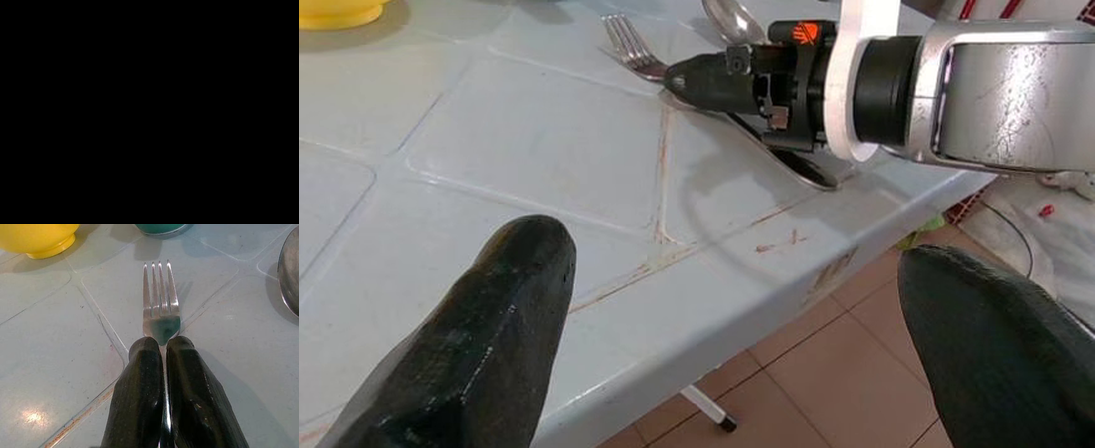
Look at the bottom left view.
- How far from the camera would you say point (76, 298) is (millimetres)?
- 154 millimetres
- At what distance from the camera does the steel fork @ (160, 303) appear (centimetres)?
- 12.9 centimetres
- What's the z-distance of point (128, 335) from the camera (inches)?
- 4.7 inches
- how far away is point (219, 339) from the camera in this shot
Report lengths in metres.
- 0.106 metres
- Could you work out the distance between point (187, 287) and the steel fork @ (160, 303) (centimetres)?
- 2.5 centimetres
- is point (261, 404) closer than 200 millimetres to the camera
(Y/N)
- Y
